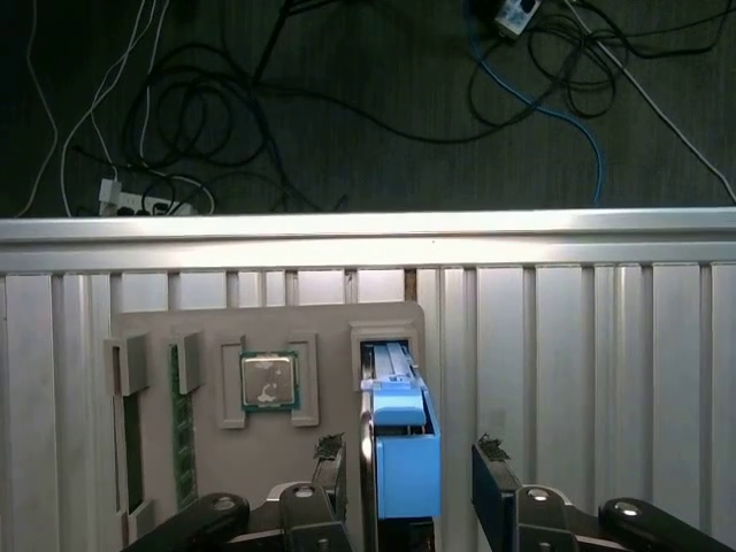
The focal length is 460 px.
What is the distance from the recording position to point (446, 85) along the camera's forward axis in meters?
1.124

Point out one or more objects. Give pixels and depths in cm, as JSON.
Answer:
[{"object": "grey holder", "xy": [220, 461], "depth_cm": 30.0}]

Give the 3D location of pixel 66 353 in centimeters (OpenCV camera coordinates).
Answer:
(-20.4, 4.9, 30.5)

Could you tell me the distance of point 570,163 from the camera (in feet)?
3.695

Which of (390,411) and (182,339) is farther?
(182,339)

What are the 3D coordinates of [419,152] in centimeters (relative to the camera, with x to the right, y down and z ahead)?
(12.8, -32.0, 112.7)

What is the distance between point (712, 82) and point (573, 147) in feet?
1.248

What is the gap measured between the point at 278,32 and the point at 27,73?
2.232 ft

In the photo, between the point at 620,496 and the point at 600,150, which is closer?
the point at 620,496

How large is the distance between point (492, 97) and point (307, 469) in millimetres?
1069

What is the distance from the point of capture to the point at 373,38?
1.120 meters

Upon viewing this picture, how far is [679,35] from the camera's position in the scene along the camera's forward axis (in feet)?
3.649

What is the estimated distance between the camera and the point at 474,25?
1.118 m

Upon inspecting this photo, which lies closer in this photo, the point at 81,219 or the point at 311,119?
the point at 81,219

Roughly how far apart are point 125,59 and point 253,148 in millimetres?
404

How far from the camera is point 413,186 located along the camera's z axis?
112.8 cm

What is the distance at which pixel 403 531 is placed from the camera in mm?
150

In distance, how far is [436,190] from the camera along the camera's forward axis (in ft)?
3.700
